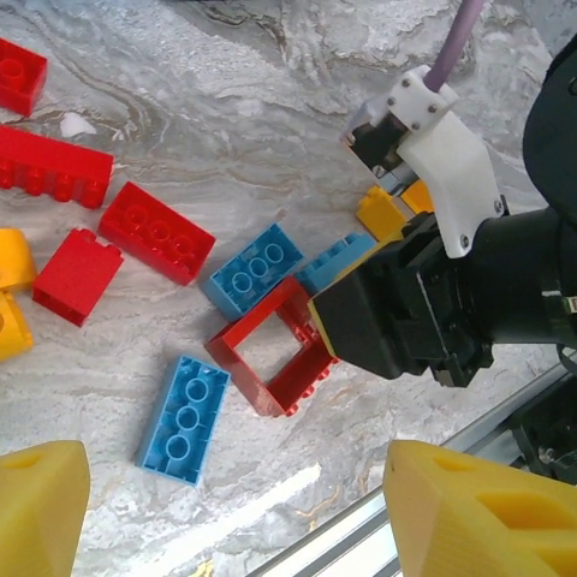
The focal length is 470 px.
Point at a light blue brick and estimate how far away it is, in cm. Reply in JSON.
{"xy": [249, 277], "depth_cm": 29.4}
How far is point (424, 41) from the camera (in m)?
0.47
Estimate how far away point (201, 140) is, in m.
0.34
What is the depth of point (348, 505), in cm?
30.1
